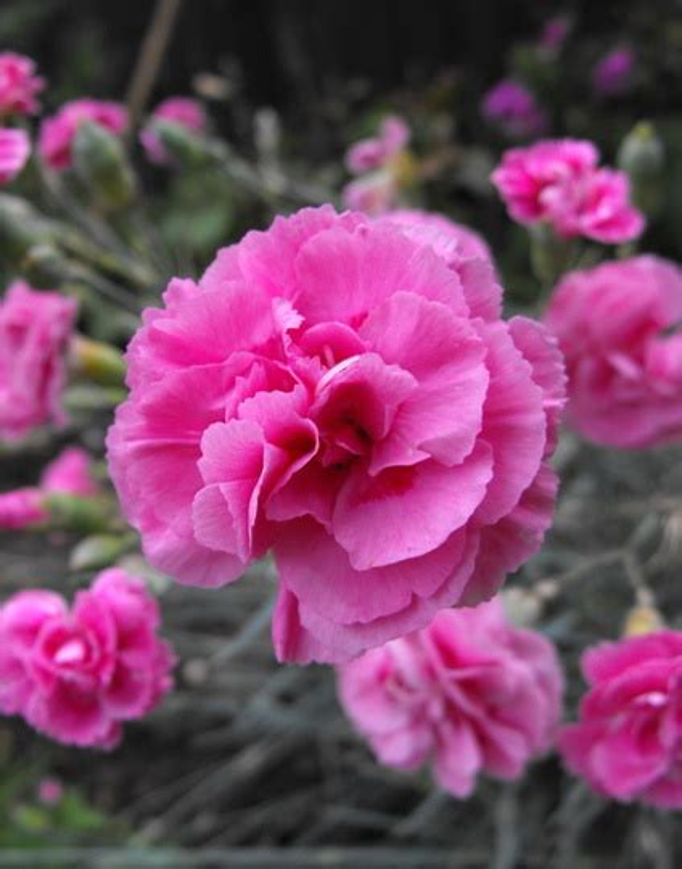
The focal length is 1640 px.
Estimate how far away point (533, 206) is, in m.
0.26
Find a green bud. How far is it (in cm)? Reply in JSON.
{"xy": [103, 166], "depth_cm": 28.8}
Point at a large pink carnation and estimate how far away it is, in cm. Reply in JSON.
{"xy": [340, 428], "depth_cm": 19.2}
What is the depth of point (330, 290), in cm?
19.3
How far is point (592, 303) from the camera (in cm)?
26.0
